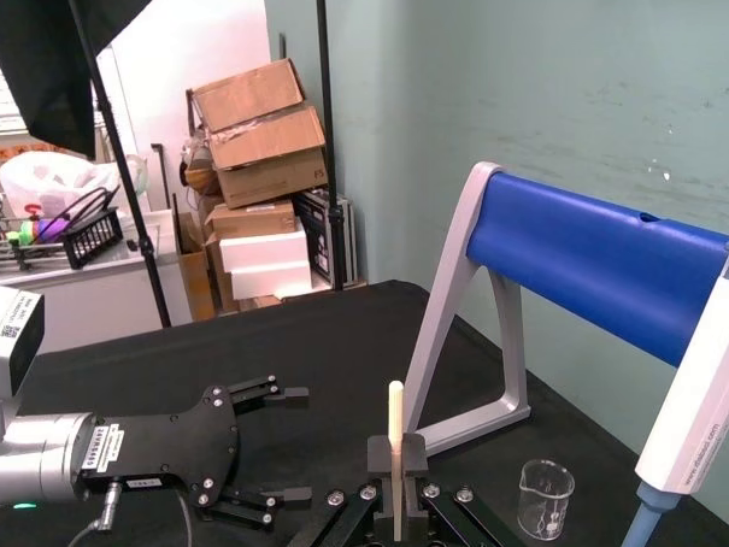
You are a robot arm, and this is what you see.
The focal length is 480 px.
The z-distance from the camera to the spot at (678, 388) is 20.7 centimeters.
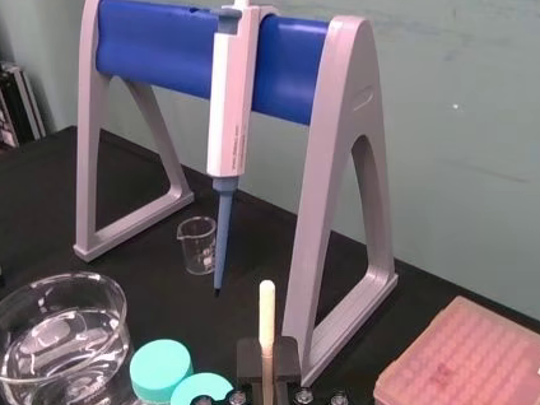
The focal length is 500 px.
The z-distance from the camera to the spot at (256, 46) is 35.1 centimeters.
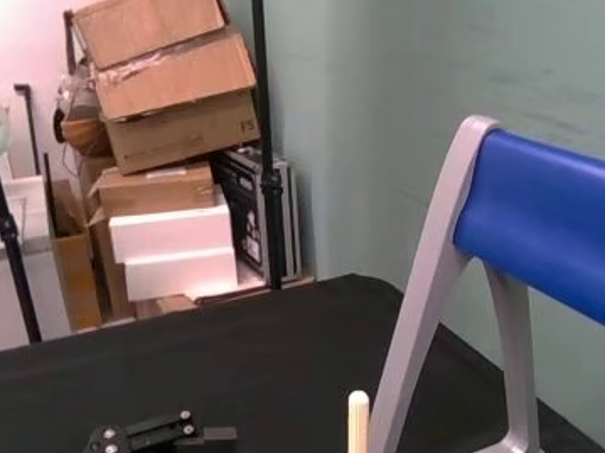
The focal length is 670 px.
The z-distance from the camera to the spot at (464, 388) is 59.8 centimeters.
